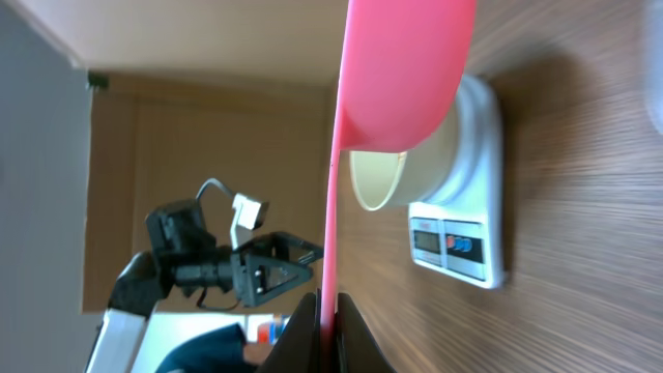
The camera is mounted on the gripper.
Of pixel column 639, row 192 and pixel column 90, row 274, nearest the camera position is pixel column 639, row 192.
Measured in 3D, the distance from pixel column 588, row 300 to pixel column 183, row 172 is 107 cm.
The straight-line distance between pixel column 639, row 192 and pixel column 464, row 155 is 13 cm.
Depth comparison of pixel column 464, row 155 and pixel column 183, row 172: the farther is pixel column 183, row 172.
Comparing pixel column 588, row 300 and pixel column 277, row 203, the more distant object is pixel column 277, row 203.
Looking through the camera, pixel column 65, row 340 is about 214 cm away.
